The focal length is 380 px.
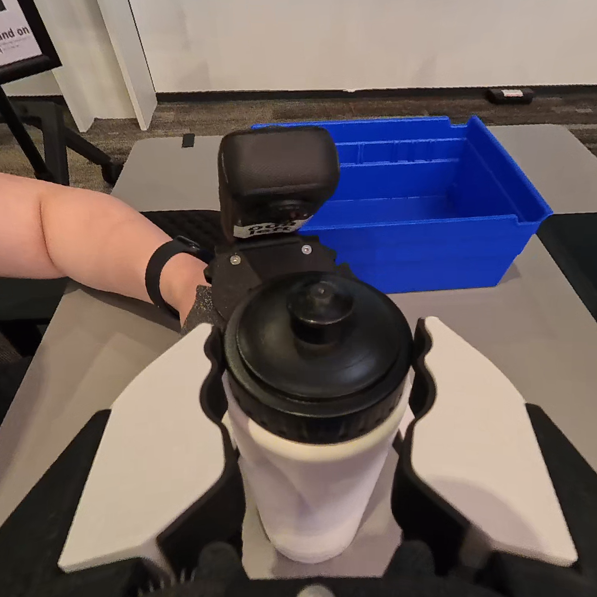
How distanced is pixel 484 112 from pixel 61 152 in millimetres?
2477

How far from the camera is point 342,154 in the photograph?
0.517 m

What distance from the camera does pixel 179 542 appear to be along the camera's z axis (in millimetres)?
62

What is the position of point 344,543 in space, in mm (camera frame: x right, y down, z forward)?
(28, 151, 214)

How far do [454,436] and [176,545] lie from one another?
0.190 feet

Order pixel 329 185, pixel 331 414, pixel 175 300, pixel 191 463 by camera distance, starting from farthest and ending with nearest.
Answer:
pixel 175 300, pixel 329 185, pixel 331 414, pixel 191 463

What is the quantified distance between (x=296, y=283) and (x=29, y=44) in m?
0.936

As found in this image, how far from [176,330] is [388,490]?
0.261m

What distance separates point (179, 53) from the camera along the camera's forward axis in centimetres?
260.8

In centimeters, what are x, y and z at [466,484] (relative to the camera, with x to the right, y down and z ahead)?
(3.2, 3.5, 6.6)

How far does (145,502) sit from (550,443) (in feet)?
0.267

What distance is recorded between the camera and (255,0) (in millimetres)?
2448

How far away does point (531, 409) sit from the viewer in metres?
0.083

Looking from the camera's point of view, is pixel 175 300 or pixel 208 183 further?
pixel 208 183

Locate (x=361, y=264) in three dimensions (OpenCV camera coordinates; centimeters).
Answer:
(6.5, -3.1, 38.6)

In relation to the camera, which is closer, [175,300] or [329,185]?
[329,185]

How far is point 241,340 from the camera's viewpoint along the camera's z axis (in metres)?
0.125

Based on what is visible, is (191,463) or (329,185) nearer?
(191,463)

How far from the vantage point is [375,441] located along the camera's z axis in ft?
0.408

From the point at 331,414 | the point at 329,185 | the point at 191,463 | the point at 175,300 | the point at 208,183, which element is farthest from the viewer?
the point at 208,183

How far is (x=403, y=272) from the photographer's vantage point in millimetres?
398

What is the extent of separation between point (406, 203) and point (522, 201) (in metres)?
0.178

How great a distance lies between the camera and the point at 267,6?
2.468 m
